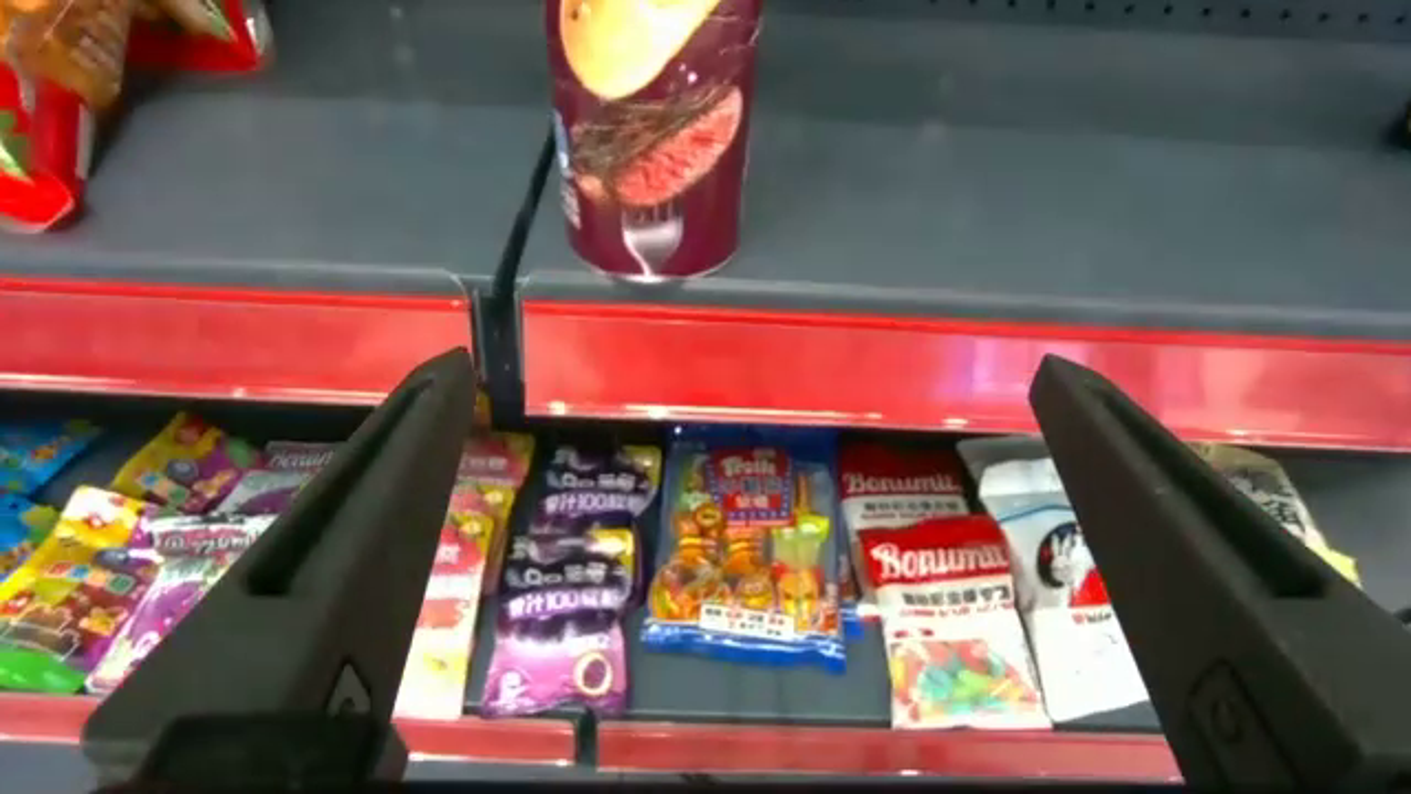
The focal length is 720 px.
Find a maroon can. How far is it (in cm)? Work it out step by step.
Location: (653, 133)
Opposite edges: (558, 140), (746, 140)
Apparent size = 746 - 558 = 188 px
Real size ≈ 5.8 cm
Distance from the camera = focal length × real size / apparent size = 720 × 5.8 / 188 = 22.2 cm
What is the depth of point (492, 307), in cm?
24.7
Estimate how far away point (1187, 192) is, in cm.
31.4
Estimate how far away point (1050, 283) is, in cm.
25.5
